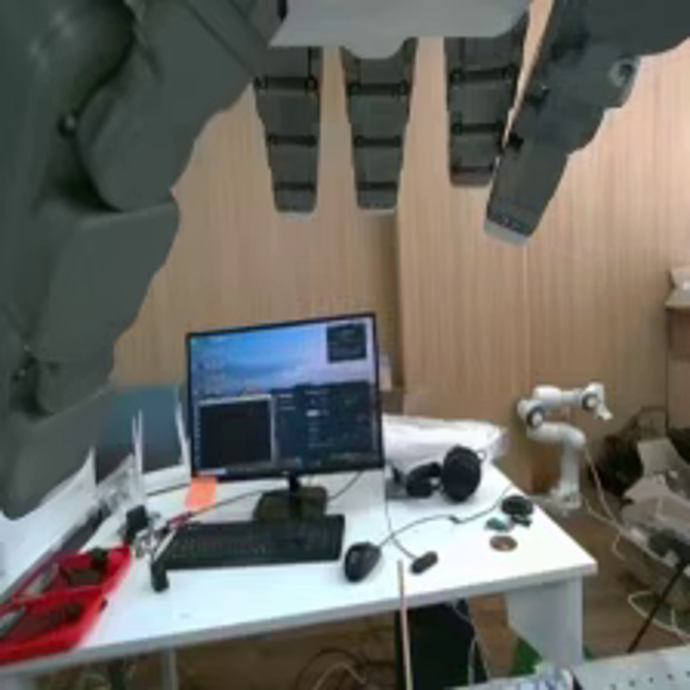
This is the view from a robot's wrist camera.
How long is the monitor @ (300, 398) physically?
Options: 115.0cm | 25.2cm | 53.9cm
Answer: 53.9cm
